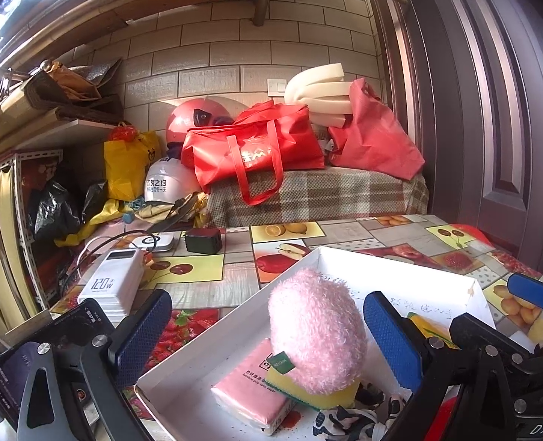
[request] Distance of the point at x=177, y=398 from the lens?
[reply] About 13.2 centimetres.
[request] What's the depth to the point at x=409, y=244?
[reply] About 42.3 centimetres.
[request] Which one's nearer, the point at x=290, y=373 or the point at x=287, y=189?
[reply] The point at x=290, y=373.
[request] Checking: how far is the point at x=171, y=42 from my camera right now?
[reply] About 75.8 centimetres.
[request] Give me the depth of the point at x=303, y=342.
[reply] About 9.4 centimetres.
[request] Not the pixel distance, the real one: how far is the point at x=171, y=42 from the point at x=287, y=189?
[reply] About 90.3 centimetres.
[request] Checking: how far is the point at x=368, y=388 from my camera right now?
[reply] About 12.4 centimetres.
